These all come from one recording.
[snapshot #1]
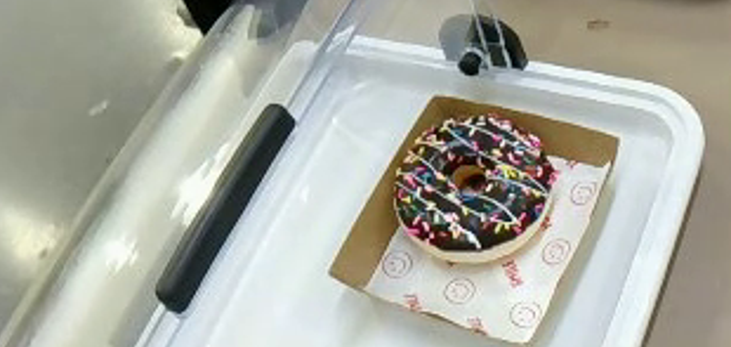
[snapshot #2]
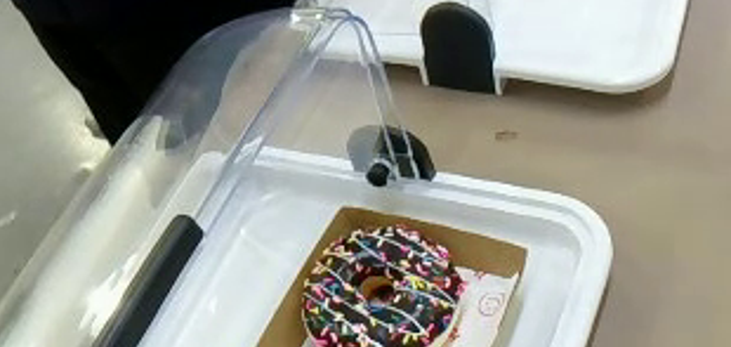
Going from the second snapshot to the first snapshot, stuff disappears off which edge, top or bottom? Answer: top
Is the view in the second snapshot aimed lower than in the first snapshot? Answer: no
